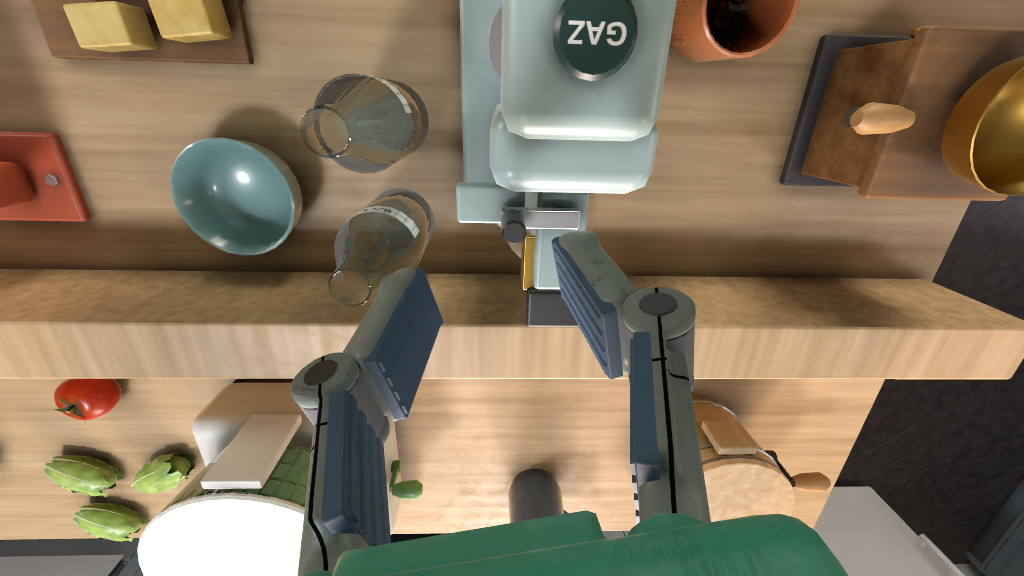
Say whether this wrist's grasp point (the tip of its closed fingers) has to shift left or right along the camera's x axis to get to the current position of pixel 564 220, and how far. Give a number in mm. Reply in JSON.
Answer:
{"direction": "right", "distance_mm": 33}

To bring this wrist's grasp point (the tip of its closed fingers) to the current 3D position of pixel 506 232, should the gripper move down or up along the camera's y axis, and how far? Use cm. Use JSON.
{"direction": "up", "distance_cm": 3.0}

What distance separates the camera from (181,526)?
43.6 centimetres

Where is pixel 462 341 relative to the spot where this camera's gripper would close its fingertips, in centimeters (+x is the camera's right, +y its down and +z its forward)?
(-4.7, 5.3, 30.9)

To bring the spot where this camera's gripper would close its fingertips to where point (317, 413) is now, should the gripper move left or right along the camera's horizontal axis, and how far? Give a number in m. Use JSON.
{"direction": "left", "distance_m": 0.035}

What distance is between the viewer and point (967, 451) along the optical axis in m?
2.002

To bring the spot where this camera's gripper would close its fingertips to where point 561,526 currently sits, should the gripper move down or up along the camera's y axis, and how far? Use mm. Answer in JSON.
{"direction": "down", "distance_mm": 24}

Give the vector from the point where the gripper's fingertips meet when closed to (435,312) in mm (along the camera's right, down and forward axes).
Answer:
(-20, 5, 10)

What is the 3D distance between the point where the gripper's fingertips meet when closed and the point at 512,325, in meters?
0.307

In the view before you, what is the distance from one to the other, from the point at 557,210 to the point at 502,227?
37 mm

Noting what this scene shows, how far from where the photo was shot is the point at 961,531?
2250 mm

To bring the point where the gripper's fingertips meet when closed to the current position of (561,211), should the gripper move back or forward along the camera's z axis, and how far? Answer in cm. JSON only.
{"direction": "forward", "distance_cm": 9.2}

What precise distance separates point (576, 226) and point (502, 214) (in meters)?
0.040

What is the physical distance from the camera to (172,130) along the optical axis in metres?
0.472

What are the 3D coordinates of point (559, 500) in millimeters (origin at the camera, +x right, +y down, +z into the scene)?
(76, 340, 665)

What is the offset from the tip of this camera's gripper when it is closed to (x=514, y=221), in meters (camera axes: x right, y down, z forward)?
(0.006, -0.034, 0.068)

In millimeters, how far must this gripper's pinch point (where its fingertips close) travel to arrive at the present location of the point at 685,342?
58

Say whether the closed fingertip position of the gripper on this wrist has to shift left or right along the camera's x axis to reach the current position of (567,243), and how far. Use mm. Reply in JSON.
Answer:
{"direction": "right", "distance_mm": 21}

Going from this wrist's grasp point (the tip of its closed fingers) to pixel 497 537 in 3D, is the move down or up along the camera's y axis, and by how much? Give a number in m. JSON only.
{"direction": "down", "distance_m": 0.025}
